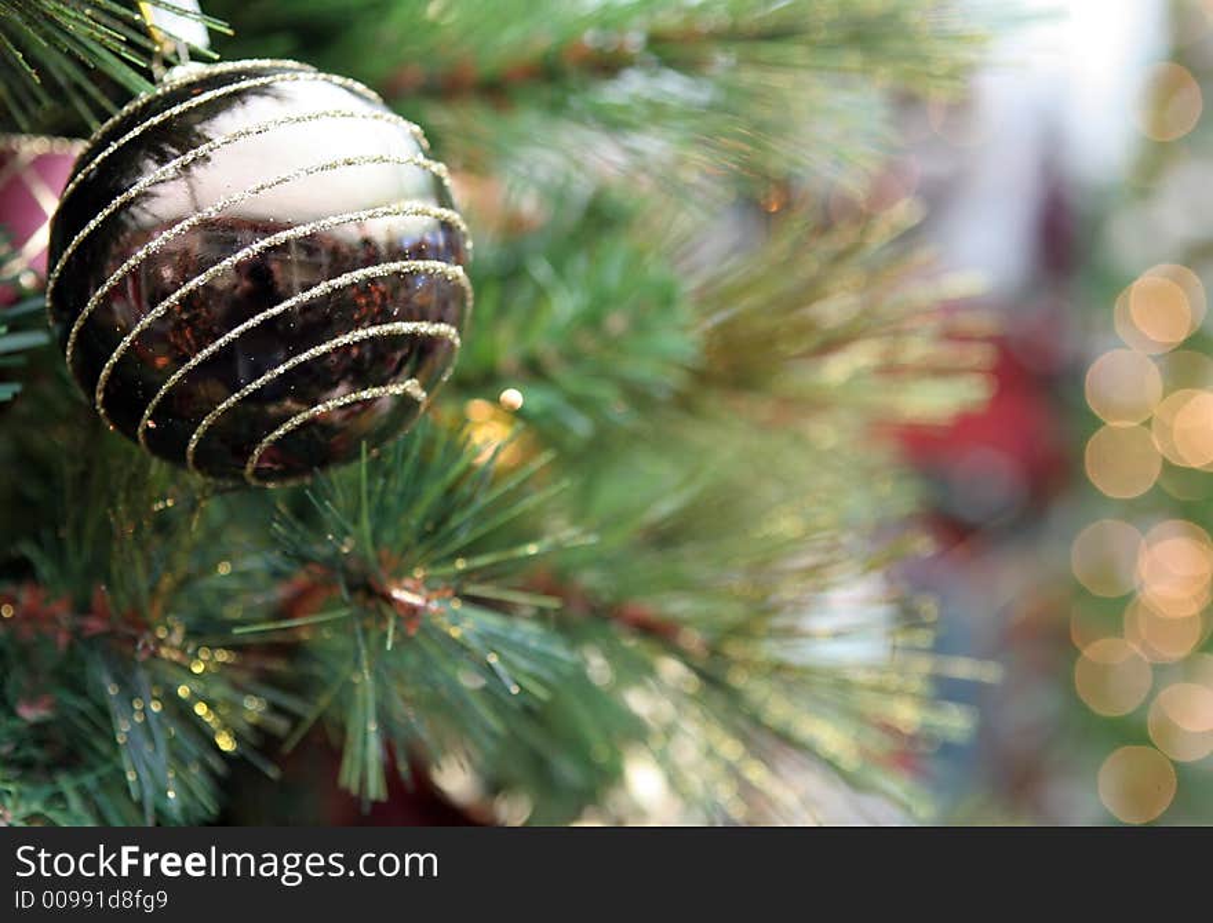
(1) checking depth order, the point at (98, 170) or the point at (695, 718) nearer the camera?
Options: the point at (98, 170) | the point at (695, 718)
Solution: the point at (98, 170)
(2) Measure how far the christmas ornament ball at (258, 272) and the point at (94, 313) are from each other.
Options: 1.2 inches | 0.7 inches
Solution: 1.2 inches
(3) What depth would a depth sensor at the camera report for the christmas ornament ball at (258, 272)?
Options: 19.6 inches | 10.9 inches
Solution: 10.9 inches
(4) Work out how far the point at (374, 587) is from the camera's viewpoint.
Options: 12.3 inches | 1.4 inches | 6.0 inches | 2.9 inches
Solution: 12.3 inches
